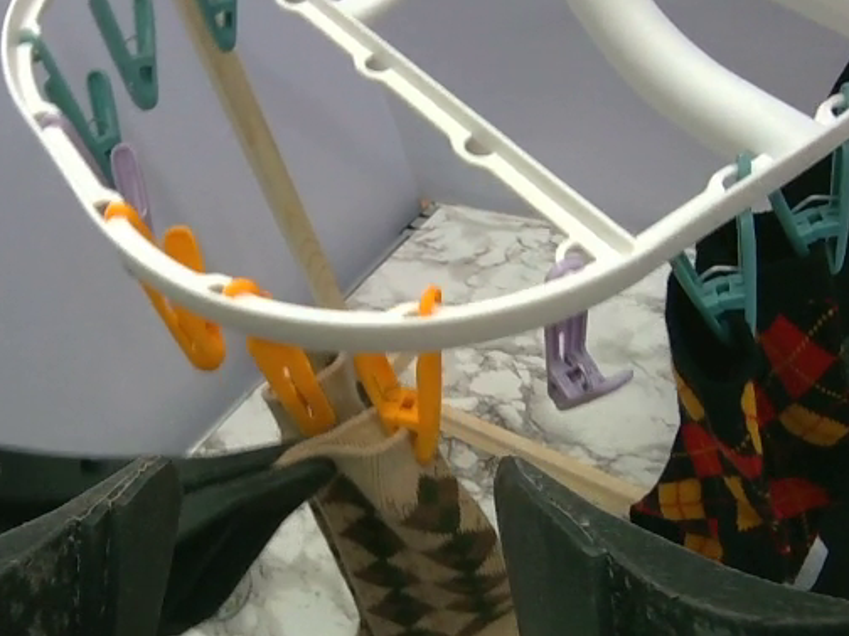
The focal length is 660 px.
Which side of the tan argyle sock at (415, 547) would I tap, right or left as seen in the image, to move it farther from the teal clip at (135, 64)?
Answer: left
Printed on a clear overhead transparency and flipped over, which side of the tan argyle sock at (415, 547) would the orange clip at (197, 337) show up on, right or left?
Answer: right
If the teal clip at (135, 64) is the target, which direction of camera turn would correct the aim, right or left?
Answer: left
